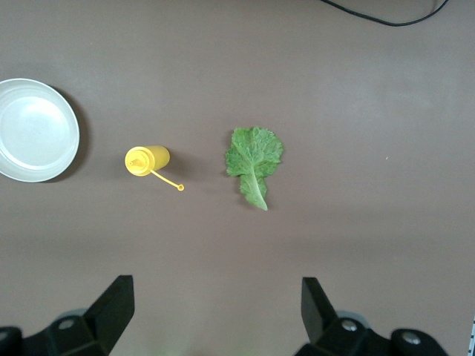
**Relative to the gripper, how far over to the left or right is the green lettuce leaf?
A: 4.6 centimetres right B: 4.6 centimetres left**
A: 4.6 centimetres right

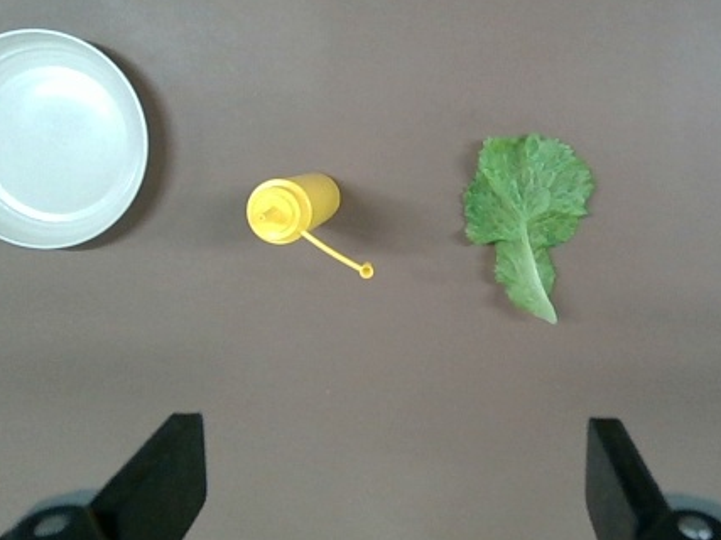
**Relative to the gripper, how far over to the left or right is the yellow squeeze bottle?
A: 10.0 centimetres right B: 10.0 centimetres left**
B: 10.0 centimetres left

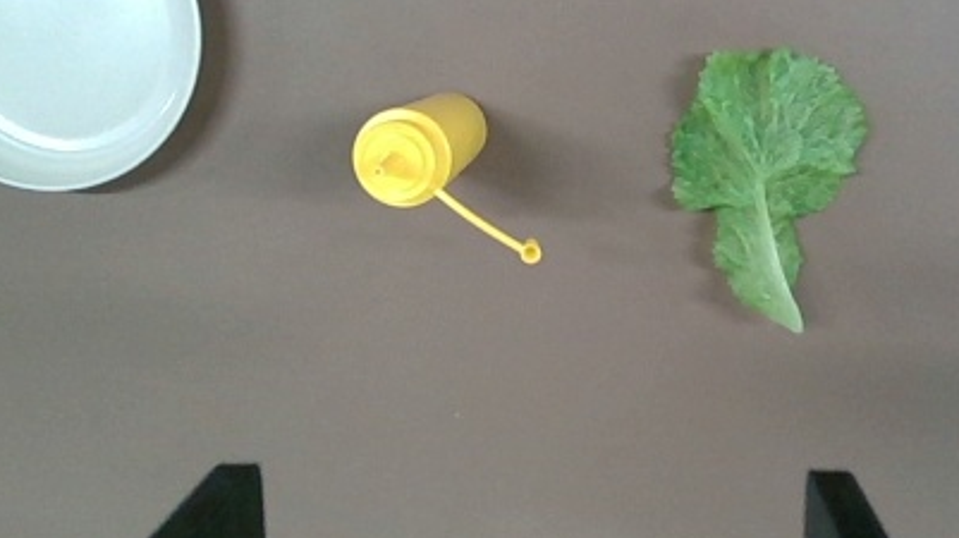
**Relative to the gripper, how far over to the left or right is the yellow squeeze bottle?
A: 7.5 centimetres right B: 7.5 centimetres left**
B: 7.5 centimetres left

